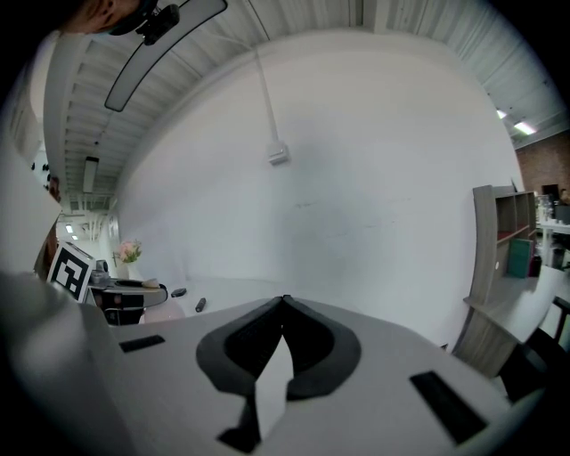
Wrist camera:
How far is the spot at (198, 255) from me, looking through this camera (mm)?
750
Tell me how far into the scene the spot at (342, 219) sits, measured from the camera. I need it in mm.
518
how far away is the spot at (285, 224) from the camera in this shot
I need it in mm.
585
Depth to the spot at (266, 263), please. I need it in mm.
621
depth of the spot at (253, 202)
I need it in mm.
620
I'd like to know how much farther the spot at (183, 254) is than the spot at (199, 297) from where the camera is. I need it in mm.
308
